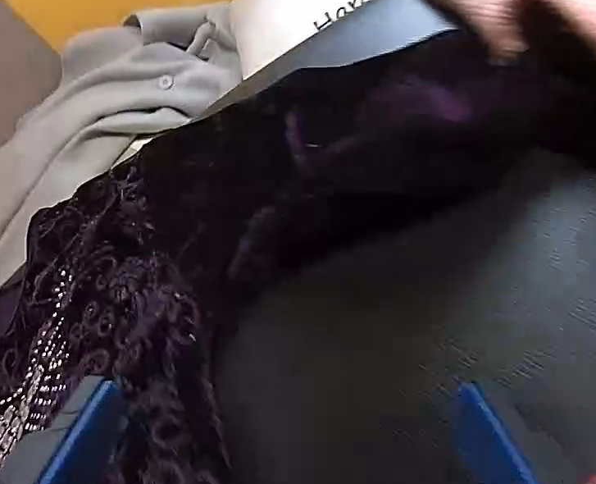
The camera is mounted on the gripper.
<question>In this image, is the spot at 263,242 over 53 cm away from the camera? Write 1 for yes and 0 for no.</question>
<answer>0</answer>
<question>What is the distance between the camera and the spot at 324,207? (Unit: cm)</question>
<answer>23.0 cm</answer>
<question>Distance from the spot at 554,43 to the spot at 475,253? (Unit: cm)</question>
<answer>9.2 cm</answer>
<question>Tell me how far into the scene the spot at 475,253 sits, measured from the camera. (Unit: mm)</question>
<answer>183 mm</answer>
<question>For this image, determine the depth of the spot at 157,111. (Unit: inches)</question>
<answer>25.8 in</answer>
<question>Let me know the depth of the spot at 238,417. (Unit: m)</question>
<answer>0.211 m</answer>
